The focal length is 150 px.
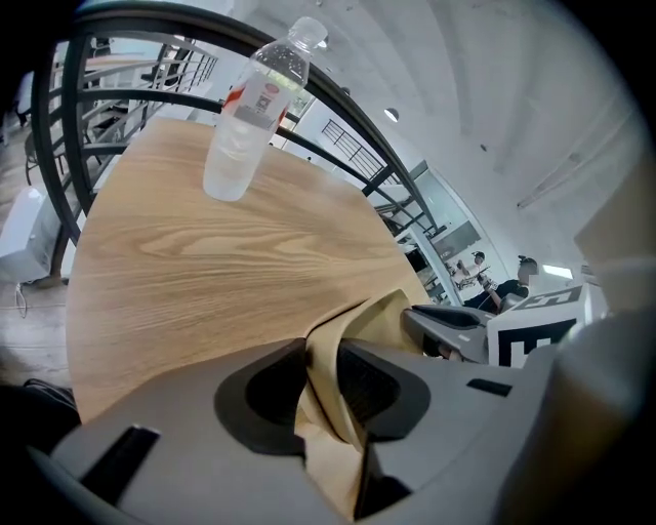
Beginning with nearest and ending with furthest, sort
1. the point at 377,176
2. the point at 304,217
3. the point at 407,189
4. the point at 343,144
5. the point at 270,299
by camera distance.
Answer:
the point at 270,299
the point at 304,217
the point at 377,176
the point at 407,189
the point at 343,144

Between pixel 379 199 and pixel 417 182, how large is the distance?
2.177 m

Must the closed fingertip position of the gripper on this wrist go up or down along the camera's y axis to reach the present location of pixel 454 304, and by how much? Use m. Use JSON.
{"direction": "down", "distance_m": 0.349}

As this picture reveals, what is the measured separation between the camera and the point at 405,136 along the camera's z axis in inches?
149.02

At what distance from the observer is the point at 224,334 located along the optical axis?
11.3cm

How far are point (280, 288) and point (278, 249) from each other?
0.056 m

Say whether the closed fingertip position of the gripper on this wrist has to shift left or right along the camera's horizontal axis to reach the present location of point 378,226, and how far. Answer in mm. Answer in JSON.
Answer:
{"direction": "right", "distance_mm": 200}

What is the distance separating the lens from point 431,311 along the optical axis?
6.87 inches

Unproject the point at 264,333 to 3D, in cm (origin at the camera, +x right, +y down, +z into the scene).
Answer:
(-5.6, 6.7, 13.6)

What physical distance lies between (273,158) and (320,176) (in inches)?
6.45

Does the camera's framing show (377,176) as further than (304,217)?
Yes

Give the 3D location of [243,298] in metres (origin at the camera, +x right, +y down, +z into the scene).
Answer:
(-0.079, 0.035, 0.140)

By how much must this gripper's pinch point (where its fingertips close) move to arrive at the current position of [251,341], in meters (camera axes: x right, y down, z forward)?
(-0.073, 0.018, 0.014)

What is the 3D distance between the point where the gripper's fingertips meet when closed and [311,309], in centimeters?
7.8

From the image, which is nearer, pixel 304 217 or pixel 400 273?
pixel 304 217

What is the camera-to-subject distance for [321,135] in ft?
17.616

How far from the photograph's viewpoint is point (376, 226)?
1.748 feet

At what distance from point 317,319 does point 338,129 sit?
7154 mm

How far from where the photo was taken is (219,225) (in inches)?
6.35

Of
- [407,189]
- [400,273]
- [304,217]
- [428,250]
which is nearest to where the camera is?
[304,217]

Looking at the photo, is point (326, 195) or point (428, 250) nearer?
point (326, 195)

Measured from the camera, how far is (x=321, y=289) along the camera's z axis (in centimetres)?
21.1

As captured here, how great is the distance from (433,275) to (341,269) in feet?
11.901

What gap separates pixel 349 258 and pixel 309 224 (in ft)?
0.332

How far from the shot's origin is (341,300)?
225mm

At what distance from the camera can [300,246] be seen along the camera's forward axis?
0.231 m

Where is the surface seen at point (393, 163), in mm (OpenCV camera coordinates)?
(391, -565, 736)
